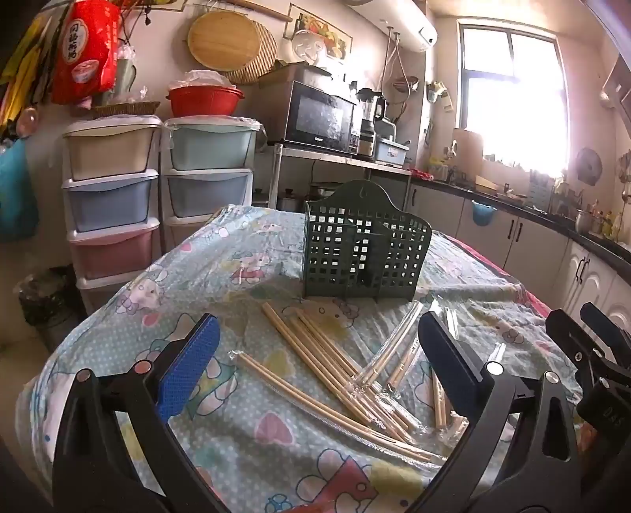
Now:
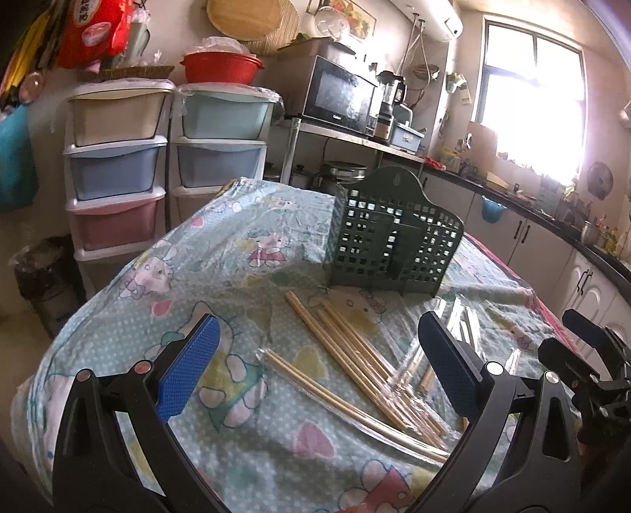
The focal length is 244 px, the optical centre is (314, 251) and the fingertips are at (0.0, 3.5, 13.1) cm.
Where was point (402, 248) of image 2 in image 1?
[374, 256]
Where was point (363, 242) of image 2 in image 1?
[331, 254]
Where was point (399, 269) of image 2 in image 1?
[372, 276]
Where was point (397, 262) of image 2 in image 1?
[371, 270]
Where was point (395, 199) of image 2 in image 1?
[363, 210]
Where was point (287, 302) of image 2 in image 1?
[262, 312]
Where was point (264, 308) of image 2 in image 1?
[240, 318]
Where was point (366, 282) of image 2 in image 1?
[339, 291]
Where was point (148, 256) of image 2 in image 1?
[142, 278]
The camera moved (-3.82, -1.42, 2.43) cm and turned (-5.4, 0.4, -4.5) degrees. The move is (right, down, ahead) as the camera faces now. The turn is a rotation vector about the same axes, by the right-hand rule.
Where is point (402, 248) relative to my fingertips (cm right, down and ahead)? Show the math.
Match in image 1: (374, 256)
Lens distortion: too large to triangulate
Depth by eye ≈ 29.1 cm
Right of the camera ≈ 11.0 cm
Down from the camera ≈ -0.5 cm
From the fingertips = (right, down, depth) − fingertips = (11.0, -0.5, 29.1) − (0.0, 3.5, 13.1) = (11.0, -4.0, 16.0) cm
Between the fingers? no
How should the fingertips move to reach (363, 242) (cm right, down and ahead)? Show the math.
Match in image 1: (331, 254)
Lens distortion: small
With the camera's turn undone = (331, 254) rotated by (5.4, -0.4, 4.5) degrees = (330, 232)
Parallax in x = 330 − 363 = -33 px
Pixels from centre = 330 − 314 = 16 px
Depth = (focal length × move right − pixels from centre × move ahead) / parallax = (244 × (-3.82) − 16 × 2.43) / (-33) = (-932.08 − 38.88) / (-33) = -970.96 / (-33) = 29.4 cm
Right of the camera = (x − centre x) × depth / focal length = (363 − 314) × 29.4 / 244 = 5.9 cm
Down from the camera = (y − centre y) × depth / focal length = (242 − 251) × 29.4 / 244 = -1.1 cm
From the fingertips = (right, down, depth) − fingertips = (5.9, -1.1, 29.4) − (0.0, 3.5, 13.1) = (5.9, -4.6, 16.3) cm
Between the fingers? no
